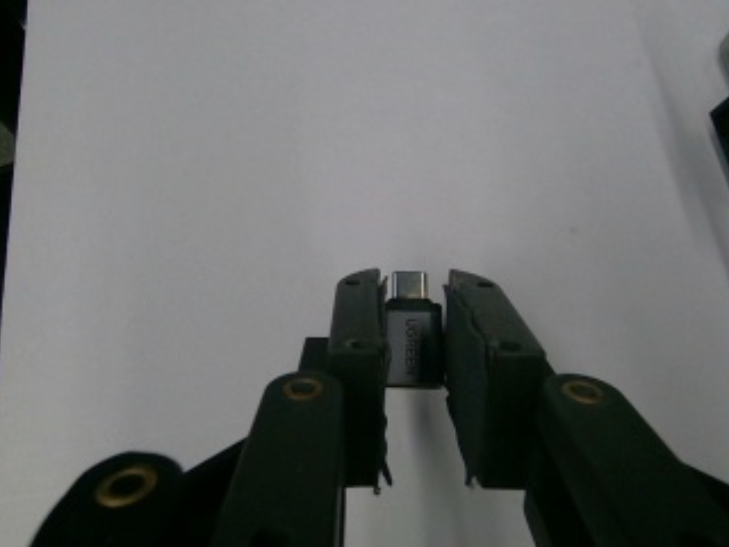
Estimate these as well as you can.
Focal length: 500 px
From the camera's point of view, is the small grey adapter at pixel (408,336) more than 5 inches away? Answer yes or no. No.
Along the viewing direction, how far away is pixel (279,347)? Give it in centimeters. The camera is 13.9 centimeters from pixel (279,347).
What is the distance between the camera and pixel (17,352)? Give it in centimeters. Roughly 14.8 centimeters.
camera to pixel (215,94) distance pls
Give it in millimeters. That's 165 millimeters.
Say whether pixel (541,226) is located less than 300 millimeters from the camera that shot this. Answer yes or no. Yes.
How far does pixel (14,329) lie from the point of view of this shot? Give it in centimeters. About 15.0 centimeters.
